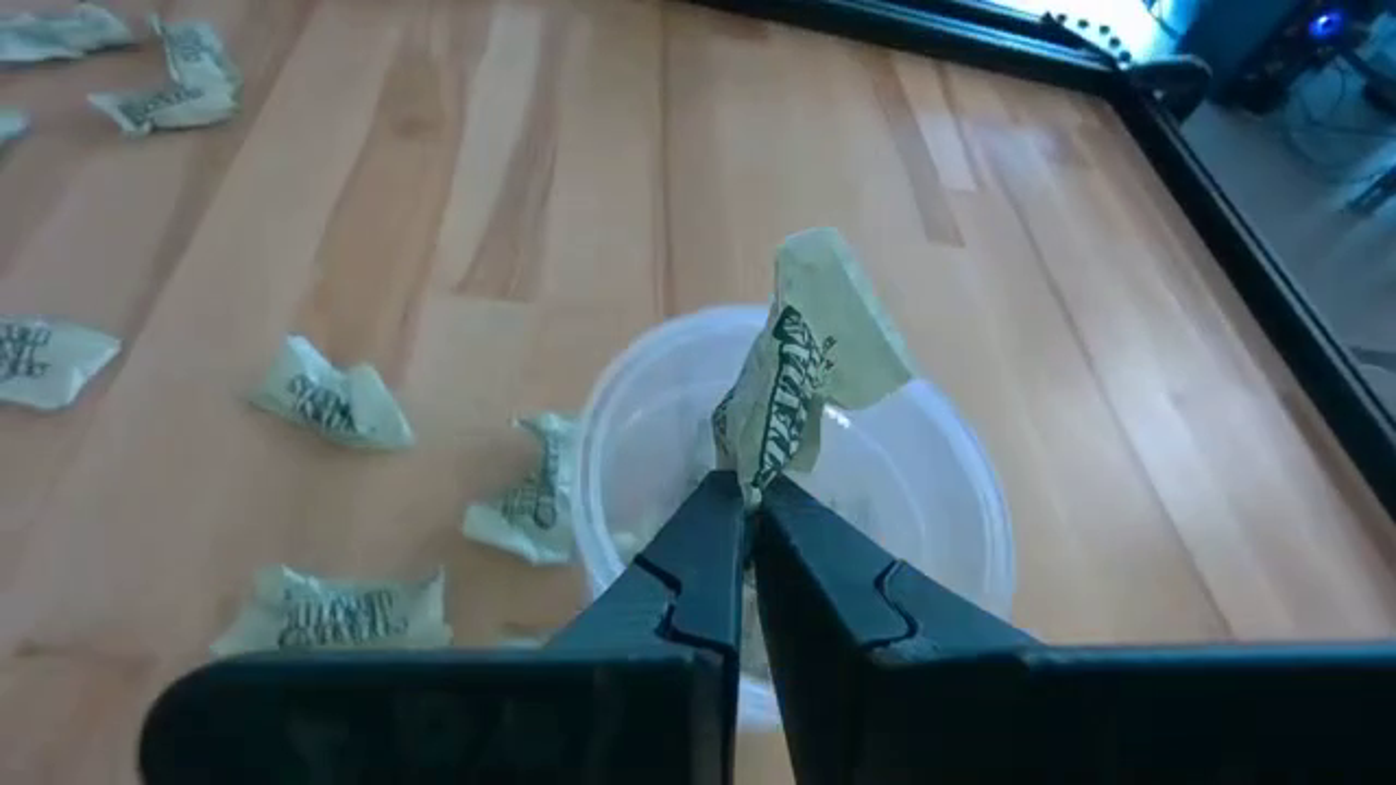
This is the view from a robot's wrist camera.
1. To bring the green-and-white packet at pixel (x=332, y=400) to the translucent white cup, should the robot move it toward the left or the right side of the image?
Right
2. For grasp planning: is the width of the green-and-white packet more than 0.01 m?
Yes
